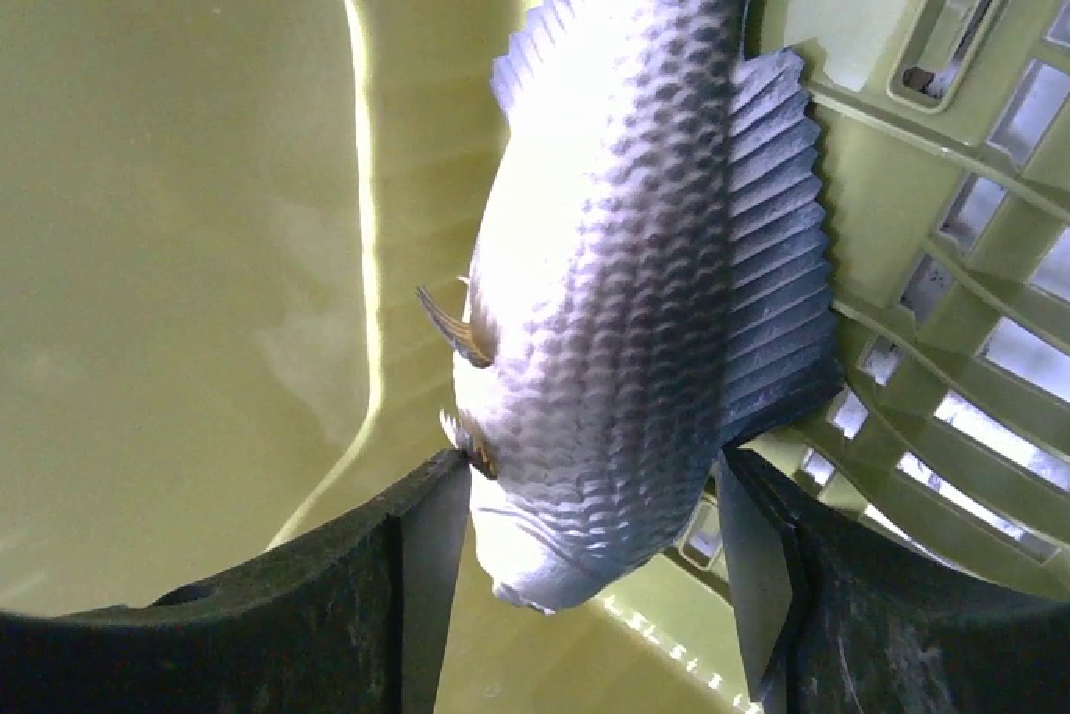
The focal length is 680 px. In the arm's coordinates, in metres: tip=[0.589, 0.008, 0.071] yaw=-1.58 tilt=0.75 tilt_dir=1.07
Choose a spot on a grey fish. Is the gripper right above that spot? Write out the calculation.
Grey fish: at (642, 328)
Spot straight below the gripper: (595, 462)
Error right in the picture: about 0.012 m
Error up in the picture: about 0.036 m
Picture right, in the arm's axes = (cos(yaw), sin(yaw)) = (cos(-1.58), sin(-1.58)) = (-0.009, -1.000)
Picture up, in the arm's axes = (-sin(yaw), cos(yaw)) = (1.000, -0.009)
Move = error right * picture right + error up * picture up = 0.012 * (-0.009, -1.000) + 0.036 * (1.000, -0.009) = (0.036, -0.012) m
Target = tip + move = (0.589, 0.008) + (0.036, -0.012) = (0.625, -0.004) m
Length of the move = sqrt(0.036^2 + (-0.012)^2) = 0.038 m
Lined up (within 0.02 m)? 0.038 >= 0.02, so no
